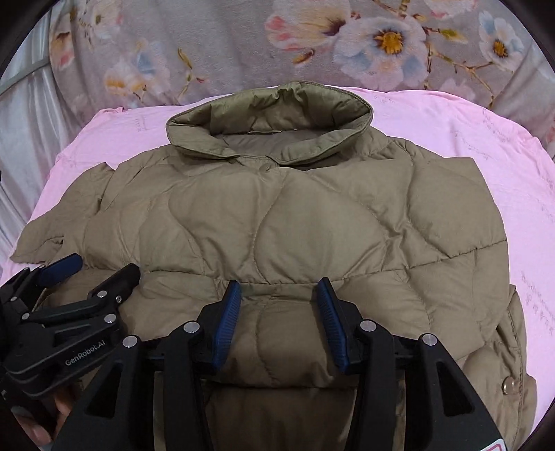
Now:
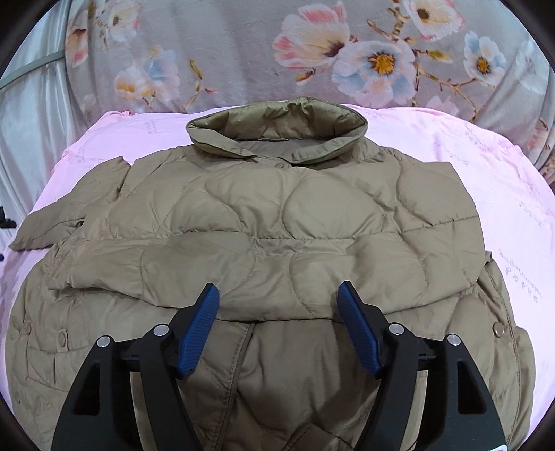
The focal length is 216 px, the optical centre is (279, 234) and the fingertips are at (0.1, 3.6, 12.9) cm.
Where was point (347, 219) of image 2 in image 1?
[338, 252]
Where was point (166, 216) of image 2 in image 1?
[134, 243]
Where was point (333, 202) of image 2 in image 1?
[321, 226]
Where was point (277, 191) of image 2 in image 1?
[250, 211]
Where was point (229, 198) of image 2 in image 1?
[190, 224]
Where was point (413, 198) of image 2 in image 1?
[427, 216]
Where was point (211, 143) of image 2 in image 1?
[185, 146]
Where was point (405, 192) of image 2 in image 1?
[417, 206]
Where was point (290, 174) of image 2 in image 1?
[271, 183]
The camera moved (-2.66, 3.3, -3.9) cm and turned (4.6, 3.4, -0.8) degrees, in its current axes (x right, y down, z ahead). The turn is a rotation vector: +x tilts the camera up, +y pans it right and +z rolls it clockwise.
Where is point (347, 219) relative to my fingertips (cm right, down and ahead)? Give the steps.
Match in image 1: (338, 252)
Lens distortion: small
Corrected for the turn = (338, 252) rotated by (-4.6, -3.4, 0.8) degrees = (325, 270)
Disparity in y = 270 - 219 = 51 px
Pixels from centre = 270 - 234 = 36 px
Depth = (focal length * move down - pixels from centre * move ahead) / disparity = (216 * 3.3 - 36 * (-3.9)) / 51 = (712.8 - (-140.4)) / 51 = 853.2 / 51 = 16.7 cm
Right of the camera: about 5.5 cm
Down from the camera: about -1.2 cm
Offset = (right, down, depth) - fingertips = (5.5, -1.2, 16.7) - (0.1, 3.6, 12.9) = (5.4, -4.8, 3.8) cm
Would the fingertips close on that exact spot? no
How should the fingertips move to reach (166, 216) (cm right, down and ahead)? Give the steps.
Match in image 1: (134, 243)
Lens distortion: too large to triangulate
Depth: about 19.0 cm
Right of the camera: about -11.0 cm
Down from the camera: about -1.7 cm
Offset = (right, down, depth) - fingertips = (-11.0, -1.7, 19.0) - (0.1, 3.6, 12.9) = (-11.1, -5.3, 6.1) cm
Would the fingertips close on that exact spot? no
